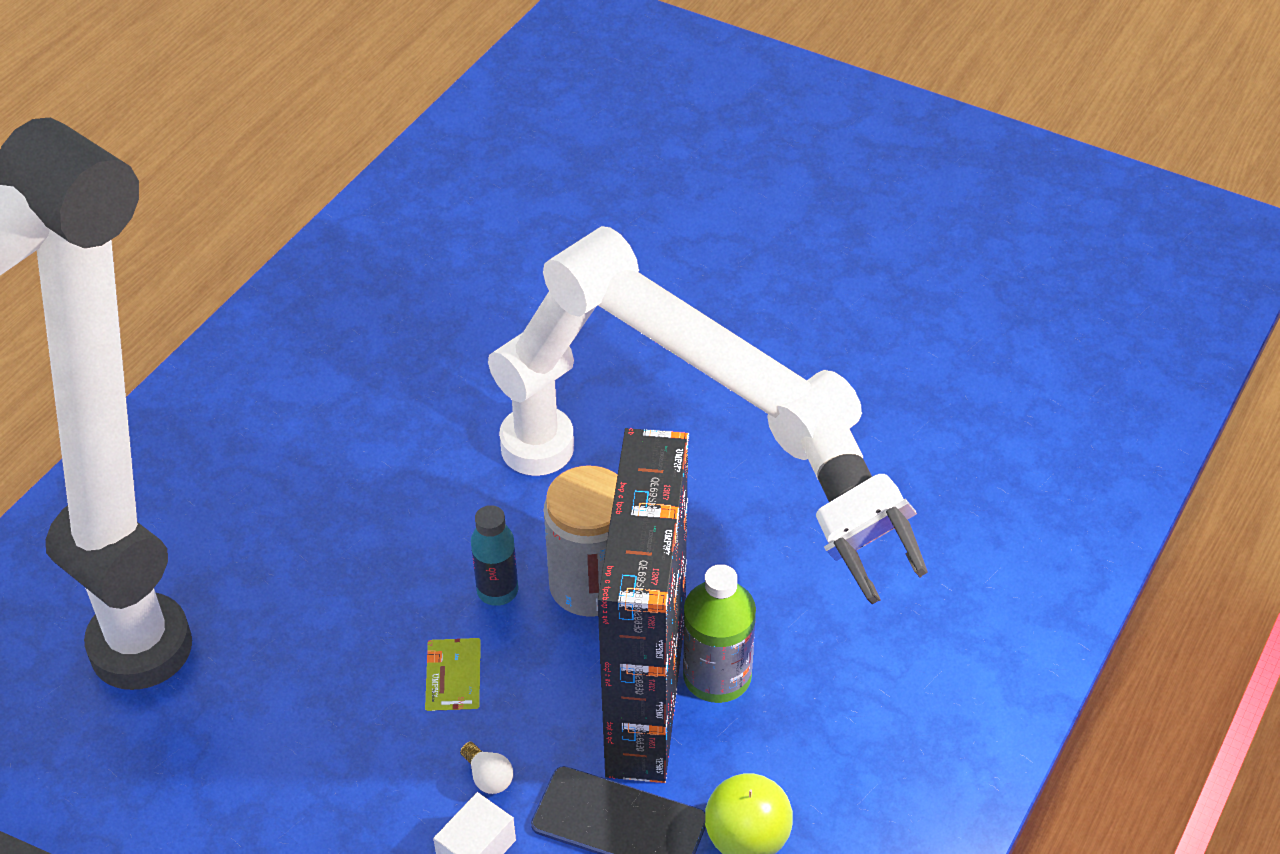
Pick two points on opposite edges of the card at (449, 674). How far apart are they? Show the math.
Real size ~ 5.3 cm
Opposite edges: (426, 674), (479, 674)
Apparent size = 479 - 426 = 53 px
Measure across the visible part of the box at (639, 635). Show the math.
Real size ~ 34.4 cm
Opposite edges: (631, 779), (651, 430)
Apparent size = sqrt((651 - 631)**2 + (779 - 430)**2) = 350 px
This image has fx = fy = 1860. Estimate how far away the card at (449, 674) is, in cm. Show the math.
Depth = focal length * real size / apparent size = 1860 * 5.3 / 53 = 186.0 cm
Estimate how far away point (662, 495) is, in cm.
166.1
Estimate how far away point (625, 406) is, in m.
2.123
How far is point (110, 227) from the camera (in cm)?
151.7
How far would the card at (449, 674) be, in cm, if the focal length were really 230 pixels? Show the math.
Depth = focal length * real size / apparent size = 230 * 5.3 / 53 = 23.0 cm
